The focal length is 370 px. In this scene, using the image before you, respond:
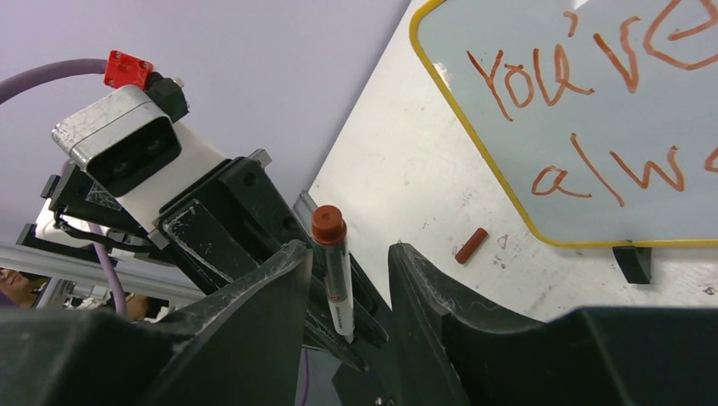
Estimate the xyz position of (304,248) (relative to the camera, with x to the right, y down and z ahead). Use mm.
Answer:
(-18, 16, 130)

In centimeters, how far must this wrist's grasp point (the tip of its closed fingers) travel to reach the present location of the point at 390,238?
35.8

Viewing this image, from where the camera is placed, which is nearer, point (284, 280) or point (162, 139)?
point (284, 280)

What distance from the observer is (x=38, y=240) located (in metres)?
0.415

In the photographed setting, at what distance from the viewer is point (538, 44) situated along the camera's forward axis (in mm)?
199

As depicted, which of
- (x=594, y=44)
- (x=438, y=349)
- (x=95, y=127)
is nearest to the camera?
(x=438, y=349)

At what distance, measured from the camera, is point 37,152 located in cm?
58.0

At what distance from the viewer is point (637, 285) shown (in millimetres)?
256

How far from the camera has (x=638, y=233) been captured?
0.241 metres

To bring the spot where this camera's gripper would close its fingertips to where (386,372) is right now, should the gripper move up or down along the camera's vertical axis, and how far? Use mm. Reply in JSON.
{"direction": "down", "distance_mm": 175}

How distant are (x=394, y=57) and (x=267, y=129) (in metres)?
0.279

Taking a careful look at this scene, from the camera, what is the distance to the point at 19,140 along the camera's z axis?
1.856ft

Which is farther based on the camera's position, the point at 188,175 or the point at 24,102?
the point at 24,102

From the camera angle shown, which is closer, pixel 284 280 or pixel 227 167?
pixel 284 280

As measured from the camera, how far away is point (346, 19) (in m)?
0.694

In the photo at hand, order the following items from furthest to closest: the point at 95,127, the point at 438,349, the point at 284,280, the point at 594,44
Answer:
the point at 594,44 → the point at 95,127 → the point at 284,280 → the point at 438,349

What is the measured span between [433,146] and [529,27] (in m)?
0.304

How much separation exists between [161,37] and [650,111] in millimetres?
661

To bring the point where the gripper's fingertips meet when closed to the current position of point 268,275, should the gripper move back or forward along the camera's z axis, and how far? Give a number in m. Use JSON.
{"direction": "back", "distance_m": 0.050}

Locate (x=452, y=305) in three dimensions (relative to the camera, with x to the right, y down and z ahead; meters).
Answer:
(0.021, 0.022, 0.079)

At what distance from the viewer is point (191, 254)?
0.610 ft

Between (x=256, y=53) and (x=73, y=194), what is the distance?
50.8 cm

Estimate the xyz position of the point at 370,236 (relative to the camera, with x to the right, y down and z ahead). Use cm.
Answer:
(2.0, 5.1, 54.4)

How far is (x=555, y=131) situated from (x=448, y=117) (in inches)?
10.79

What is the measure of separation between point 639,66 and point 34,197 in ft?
2.616

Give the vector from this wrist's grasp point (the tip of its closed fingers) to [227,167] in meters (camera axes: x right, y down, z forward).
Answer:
(-0.069, -0.037, 0.057)

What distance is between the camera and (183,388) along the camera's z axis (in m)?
0.046
